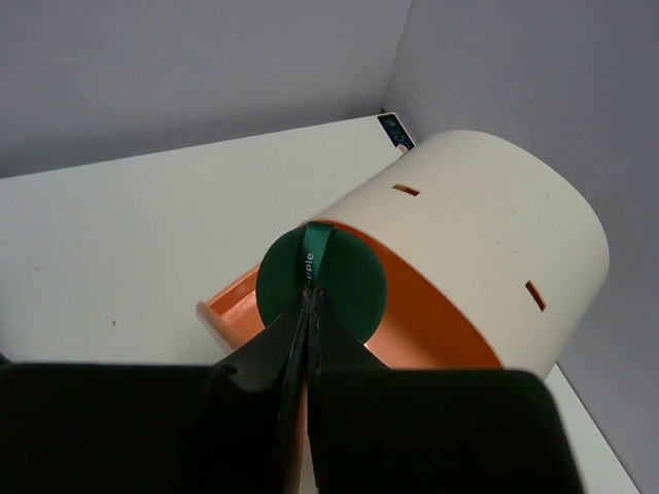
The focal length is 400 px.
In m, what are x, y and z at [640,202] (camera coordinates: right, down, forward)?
(0.288, -0.047, 0.369)

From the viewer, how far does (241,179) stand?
58.9 cm

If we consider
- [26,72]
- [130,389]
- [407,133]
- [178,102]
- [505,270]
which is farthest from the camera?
[407,133]

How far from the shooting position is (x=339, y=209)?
11.77 inches

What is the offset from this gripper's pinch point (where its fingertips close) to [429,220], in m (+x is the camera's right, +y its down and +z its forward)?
(0.074, -0.038, 0.123)

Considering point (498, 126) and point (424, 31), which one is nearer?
point (498, 126)

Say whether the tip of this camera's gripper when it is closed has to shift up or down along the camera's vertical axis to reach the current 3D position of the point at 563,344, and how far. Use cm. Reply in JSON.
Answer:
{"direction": "down", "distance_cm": 5.1}

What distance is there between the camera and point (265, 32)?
552 millimetres

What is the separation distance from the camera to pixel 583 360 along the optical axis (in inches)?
18.42

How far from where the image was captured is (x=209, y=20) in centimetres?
51.1

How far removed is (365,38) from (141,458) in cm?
68.6

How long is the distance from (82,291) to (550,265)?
48.5 centimetres

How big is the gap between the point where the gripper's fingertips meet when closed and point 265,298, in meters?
0.02

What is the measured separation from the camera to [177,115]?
1.992 ft

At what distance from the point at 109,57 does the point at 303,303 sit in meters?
0.53

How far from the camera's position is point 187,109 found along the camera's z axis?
60.6 cm

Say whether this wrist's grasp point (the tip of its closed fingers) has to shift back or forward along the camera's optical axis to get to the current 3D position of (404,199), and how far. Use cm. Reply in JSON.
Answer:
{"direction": "forward", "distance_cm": 14.0}

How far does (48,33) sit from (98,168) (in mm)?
171

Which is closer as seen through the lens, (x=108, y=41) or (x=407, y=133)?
(x=108, y=41)

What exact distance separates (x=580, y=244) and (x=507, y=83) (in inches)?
10.45

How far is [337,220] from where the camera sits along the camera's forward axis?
0.28 m

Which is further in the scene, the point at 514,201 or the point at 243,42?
the point at 243,42

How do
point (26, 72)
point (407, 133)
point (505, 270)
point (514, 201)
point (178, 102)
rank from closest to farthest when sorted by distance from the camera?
point (505, 270)
point (514, 201)
point (26, 72)
point (178, 102)
point (407, 133)

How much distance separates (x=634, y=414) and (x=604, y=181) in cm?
24.9

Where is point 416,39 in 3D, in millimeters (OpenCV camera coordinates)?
(133, -328, 615)

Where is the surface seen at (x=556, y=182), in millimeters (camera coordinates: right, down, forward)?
(176, -55, 310)

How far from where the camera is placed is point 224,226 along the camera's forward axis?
1.781 feet
